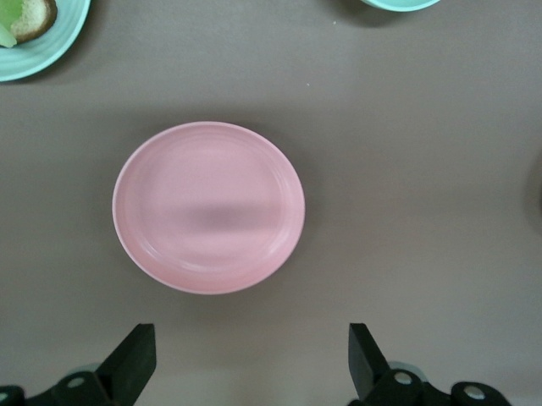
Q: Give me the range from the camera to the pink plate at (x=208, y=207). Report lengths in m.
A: Approximately 0.366 m.
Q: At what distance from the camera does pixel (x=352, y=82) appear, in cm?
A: Approximately 33.9 cm.
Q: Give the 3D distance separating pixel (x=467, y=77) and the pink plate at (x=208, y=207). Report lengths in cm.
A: Approximately 31.9 cm.
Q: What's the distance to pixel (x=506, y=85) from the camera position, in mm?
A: Approximately 366 mm.
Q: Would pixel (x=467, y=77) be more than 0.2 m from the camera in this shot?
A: Yes.
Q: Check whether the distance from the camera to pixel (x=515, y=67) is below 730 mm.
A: Yes.
